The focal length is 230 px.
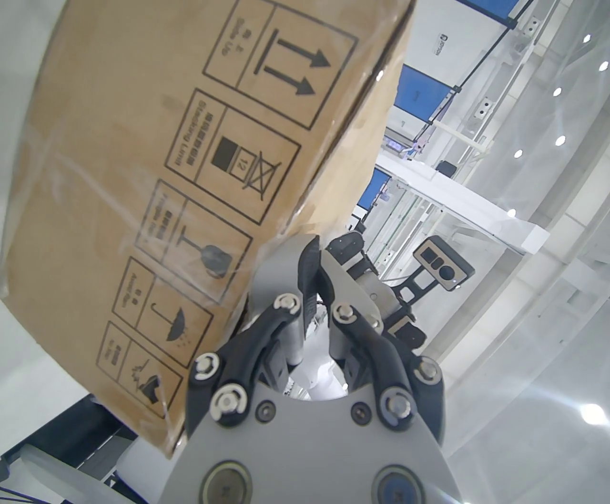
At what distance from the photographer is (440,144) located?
17.360 ft

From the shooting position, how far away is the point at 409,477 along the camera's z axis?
0.045m

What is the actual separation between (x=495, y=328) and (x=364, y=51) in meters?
5.875

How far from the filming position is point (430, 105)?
3554mm

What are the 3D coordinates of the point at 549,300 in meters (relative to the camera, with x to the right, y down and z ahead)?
(4.377, 0.898, 3.869)

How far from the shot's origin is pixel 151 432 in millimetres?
112

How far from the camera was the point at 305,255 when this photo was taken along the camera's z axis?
101 millimetres

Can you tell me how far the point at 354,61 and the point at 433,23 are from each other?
3.404m

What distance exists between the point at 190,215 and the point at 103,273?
56mm

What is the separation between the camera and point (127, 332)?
0.104m

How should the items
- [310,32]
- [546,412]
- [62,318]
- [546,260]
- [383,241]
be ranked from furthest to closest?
[383,241] > [546,260] > [546,412] > [62,318] > [310,32]

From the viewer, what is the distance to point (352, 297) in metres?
0.097

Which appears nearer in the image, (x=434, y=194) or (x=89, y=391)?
(x=89, y=391)

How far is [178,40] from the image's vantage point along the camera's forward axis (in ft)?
0.267

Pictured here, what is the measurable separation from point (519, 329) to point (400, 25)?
19.464ft

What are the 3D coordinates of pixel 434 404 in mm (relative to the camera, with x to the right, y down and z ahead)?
(34, 43, 61)

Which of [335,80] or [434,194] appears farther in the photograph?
[434,194]

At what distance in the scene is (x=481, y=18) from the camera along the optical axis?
1846 millimetres

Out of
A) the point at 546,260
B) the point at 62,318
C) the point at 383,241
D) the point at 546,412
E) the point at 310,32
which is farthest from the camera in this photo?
the point at 383,241

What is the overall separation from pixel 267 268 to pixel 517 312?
5865 millimetres

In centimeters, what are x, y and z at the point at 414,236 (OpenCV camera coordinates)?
(290.6, -41.3, 636.9)

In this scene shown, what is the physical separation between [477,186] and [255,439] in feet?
21.003

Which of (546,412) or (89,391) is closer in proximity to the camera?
(89,391)
